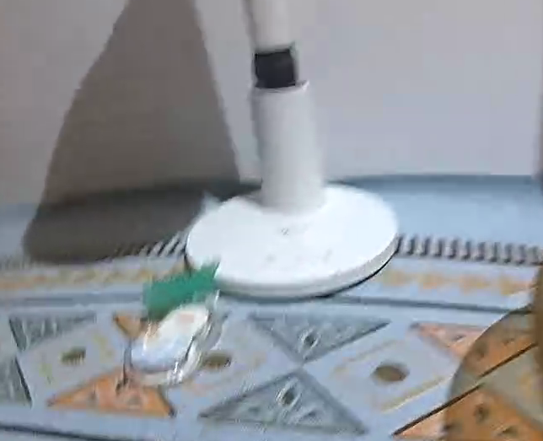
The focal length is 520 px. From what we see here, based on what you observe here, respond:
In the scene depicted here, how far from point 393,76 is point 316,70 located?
2.44 inches

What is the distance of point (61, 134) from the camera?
0.507 meters

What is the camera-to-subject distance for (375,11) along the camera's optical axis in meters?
0.391

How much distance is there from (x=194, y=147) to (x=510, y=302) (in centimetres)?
30.9

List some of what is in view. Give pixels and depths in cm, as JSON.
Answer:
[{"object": "desk", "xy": [417, 202], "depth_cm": 43.3}]

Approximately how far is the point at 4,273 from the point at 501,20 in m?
0.475

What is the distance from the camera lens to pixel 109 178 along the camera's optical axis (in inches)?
20.49

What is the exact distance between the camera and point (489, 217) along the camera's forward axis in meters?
0.401

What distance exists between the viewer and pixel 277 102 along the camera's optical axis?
0.365m

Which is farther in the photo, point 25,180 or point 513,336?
point 25,180

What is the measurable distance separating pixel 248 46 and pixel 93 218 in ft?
0.733

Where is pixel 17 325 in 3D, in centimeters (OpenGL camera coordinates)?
(-19.1, -6.8, -35.3)

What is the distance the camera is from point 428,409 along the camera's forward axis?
23.1 centimetres

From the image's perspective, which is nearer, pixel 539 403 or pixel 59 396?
pixel 539 403

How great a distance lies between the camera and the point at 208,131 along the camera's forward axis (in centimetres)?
47.6

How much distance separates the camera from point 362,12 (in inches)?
15.53

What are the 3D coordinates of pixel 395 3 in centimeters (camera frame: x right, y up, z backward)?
(9.5, 18.0, -38.5)

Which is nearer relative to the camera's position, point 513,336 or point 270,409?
point 270,409
